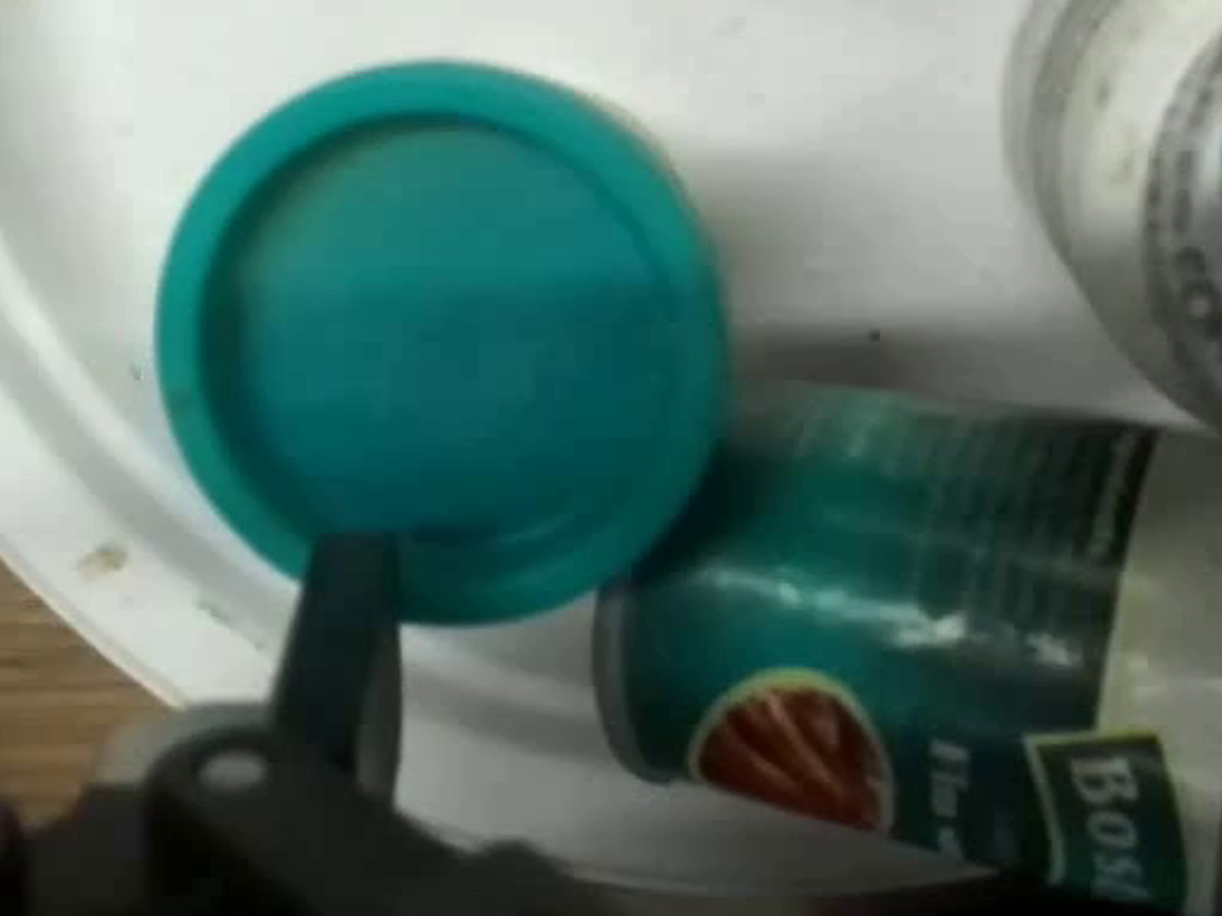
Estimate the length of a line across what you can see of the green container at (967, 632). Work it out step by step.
Actual span ≈ 4.2 cm
Opposite edges: (920, 845), (1032, 415)
Apparent span = √((1032 − 920)² + (845 − 415)²) = 444 px
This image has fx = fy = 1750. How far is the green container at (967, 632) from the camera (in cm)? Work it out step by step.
Depth = focal length × actual span ÷ apparent span = 1750 × 4.2 ÷ 444 = 16.6 cm
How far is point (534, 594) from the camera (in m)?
0.151
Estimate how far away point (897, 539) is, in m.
0.160
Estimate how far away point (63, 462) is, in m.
0.199
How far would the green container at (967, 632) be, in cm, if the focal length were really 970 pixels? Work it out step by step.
Depth = focal length × actual span ÷ apparent span = 970 × 4.2 ÷ 444 = 9.2 cm
